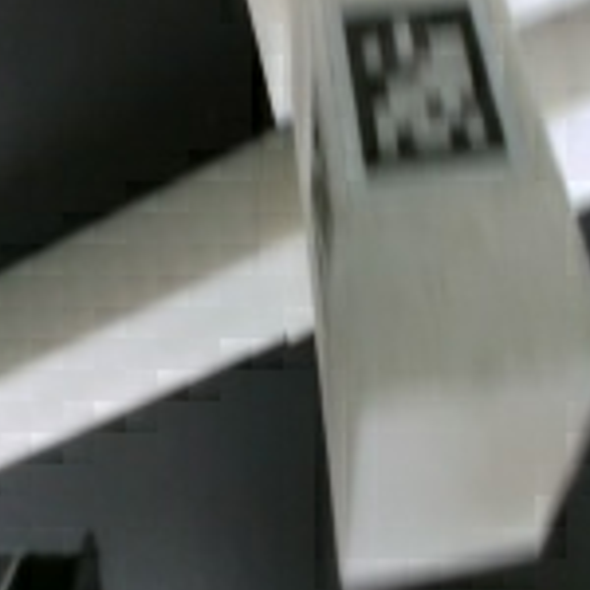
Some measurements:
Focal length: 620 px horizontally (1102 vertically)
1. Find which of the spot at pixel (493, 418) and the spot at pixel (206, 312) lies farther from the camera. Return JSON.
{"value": "spot at pixel (206, 312)"}
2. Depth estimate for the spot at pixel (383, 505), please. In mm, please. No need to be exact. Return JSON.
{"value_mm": 82}
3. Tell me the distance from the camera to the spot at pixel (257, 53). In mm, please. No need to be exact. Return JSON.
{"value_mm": 177}
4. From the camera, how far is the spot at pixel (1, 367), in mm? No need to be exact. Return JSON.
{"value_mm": 192}
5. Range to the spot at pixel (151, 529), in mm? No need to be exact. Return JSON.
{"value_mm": 277}
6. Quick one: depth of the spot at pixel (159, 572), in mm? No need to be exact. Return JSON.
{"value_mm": 291}
